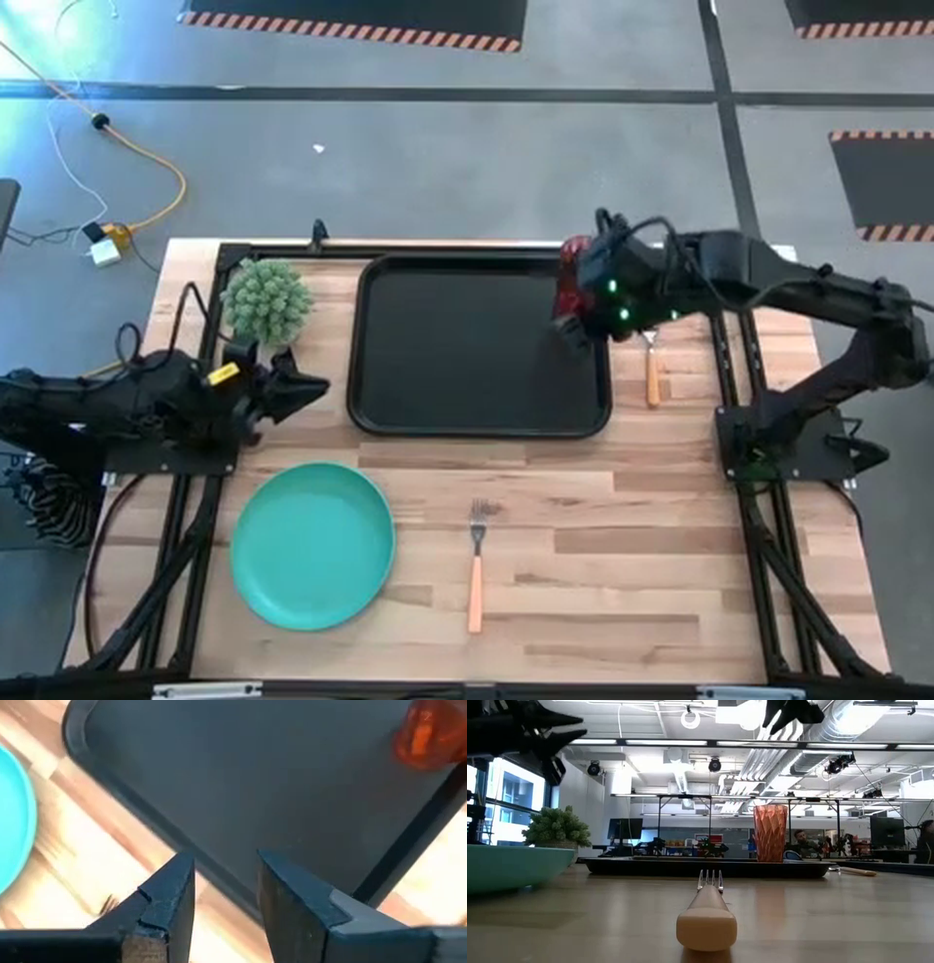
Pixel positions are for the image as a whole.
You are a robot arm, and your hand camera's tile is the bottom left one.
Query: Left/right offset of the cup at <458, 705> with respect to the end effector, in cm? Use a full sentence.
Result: To be in line with the cup at <458, 705>, the fingertips should slide 15.0 centimeters right.
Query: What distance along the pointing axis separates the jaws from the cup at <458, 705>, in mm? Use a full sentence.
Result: The fingertips would draw even with the cup at <458, 705> after a forward move of 112 millimeters.
